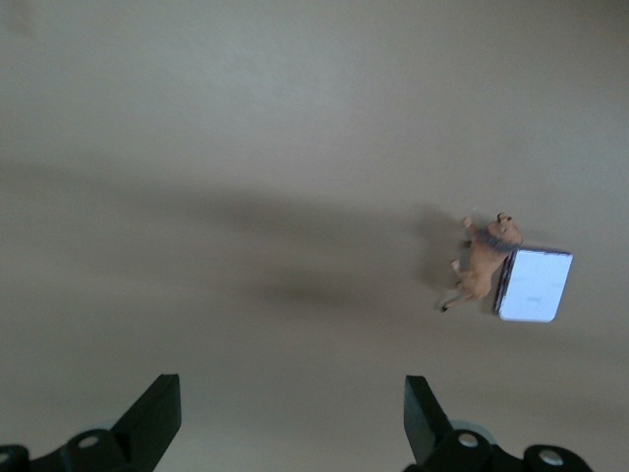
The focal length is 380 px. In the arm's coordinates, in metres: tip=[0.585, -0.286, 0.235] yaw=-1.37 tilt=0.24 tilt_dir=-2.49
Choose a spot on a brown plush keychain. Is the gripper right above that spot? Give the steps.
Brown plush keychain: pixel (494, 241)
Going straight down, the gripper lands at: (282, 230)
Gap right in the picture ≈ 0.200 m
Gap up in the picture ≈ -0.004 m
Picture right, in the arm's axes = (cos(yaw), sin(yaw)) = (cos(-1.37), sin(-1.37)) = (0.199, -0.980)
Picture up, in the arm's axes = (-sin(yaw), cos(yaw)) = (0.980, 0.199)
Move = gap right × picture right + gap up × picture up = 0.200 × (0.199, -0.980) + (-0.004) × (0.980, 0.199) = (0.036, -0.197) m
New position = tip + move = (0.585, -0.286) + (0.036, -0.197) = (0.621, -0.483) m
Distance to move = √(0.036² + (-0.197)²) = 0.200 m
Lined up (within 0.02 m)? 0.200 ≥ 0.02, so no
